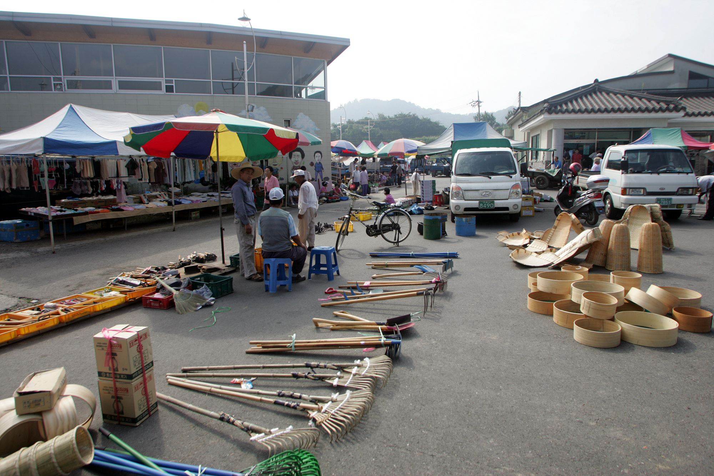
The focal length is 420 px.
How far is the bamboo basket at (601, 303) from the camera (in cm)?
436.7
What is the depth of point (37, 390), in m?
2.557
